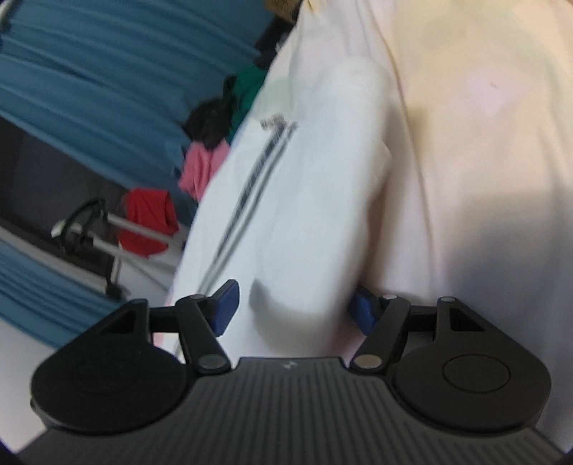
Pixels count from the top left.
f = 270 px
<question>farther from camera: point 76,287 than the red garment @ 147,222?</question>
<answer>yes</answer>
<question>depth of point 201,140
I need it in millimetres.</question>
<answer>It's roughly 1221 mm from the lens.</answer>
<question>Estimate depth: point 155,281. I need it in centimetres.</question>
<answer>It's roughly 176.6 cm from the lens.</answer>
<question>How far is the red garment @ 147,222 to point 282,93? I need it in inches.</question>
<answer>44.3 in</answer>
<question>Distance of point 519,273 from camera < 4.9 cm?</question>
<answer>no</answer>
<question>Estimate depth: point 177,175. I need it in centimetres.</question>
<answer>146.5 cm or so.</answer>
